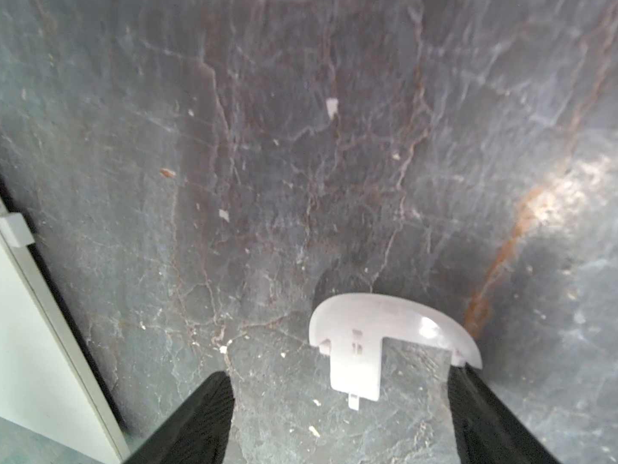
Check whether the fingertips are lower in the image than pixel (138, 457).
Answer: no
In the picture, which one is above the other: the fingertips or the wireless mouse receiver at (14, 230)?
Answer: the wireless mouse receiver at (14, 230)
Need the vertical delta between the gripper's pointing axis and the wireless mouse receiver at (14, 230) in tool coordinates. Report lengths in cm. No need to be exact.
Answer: up: 3 cm
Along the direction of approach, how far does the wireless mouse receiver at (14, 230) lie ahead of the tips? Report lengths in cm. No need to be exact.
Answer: 6 cm
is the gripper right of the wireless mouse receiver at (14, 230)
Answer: yes
